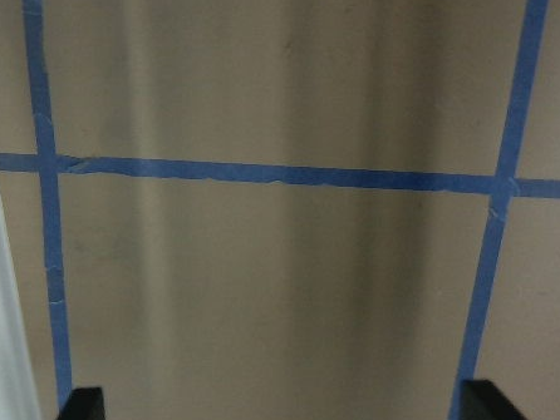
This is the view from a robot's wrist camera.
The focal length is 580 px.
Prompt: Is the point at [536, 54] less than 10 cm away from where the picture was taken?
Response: Nope

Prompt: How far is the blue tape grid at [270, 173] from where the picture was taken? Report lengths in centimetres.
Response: 30.4 cm

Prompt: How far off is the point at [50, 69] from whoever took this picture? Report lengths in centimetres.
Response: 28.1 cm

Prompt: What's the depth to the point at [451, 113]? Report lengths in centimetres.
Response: 29.4 cm

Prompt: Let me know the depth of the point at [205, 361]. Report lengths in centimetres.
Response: 34.7 cm

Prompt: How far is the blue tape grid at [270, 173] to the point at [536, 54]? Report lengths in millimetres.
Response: 139 mm

